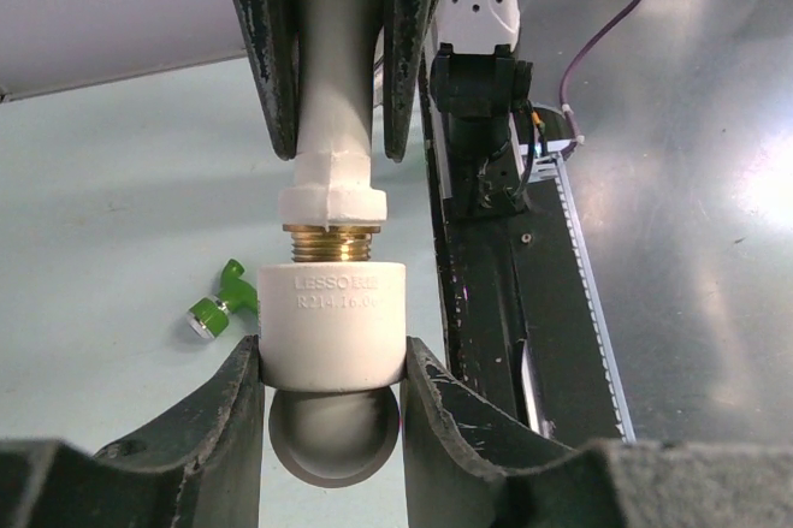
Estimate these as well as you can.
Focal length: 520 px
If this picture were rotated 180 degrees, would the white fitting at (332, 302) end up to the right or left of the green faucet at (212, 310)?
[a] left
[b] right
[a]
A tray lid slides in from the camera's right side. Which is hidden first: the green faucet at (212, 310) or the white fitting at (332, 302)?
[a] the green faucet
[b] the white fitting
[b]
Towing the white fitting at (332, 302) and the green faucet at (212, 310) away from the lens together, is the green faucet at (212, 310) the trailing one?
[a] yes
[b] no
[b]
